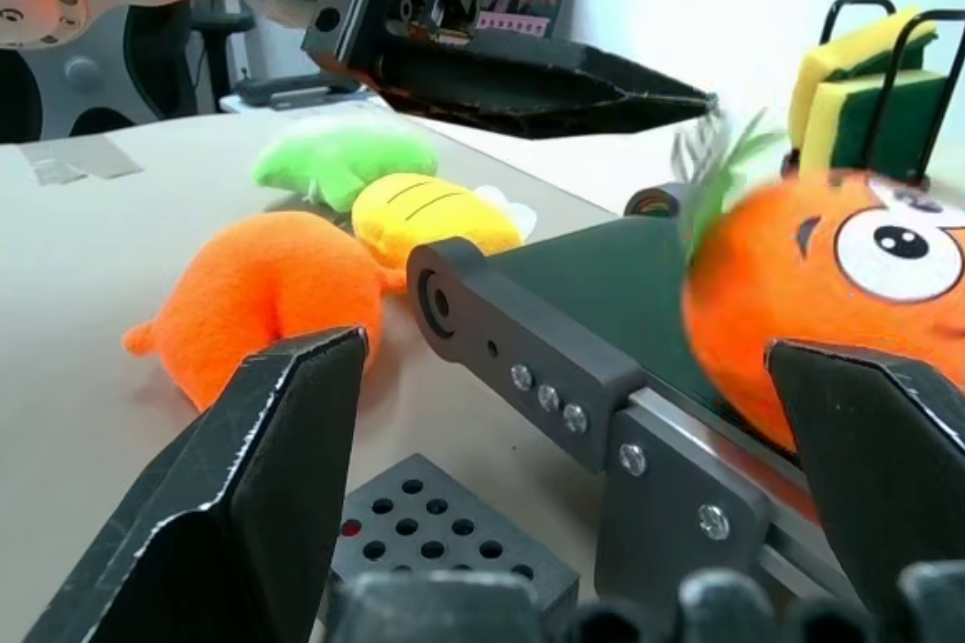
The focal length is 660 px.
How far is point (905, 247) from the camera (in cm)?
13.4
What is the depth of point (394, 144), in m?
0.424
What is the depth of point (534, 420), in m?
0.196
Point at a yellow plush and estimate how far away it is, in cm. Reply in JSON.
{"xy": [402, 212], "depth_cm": 32.3}
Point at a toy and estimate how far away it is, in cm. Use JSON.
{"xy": [279, 277], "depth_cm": 26.0}
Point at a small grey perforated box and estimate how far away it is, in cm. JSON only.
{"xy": [412, 520], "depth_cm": 17.4}
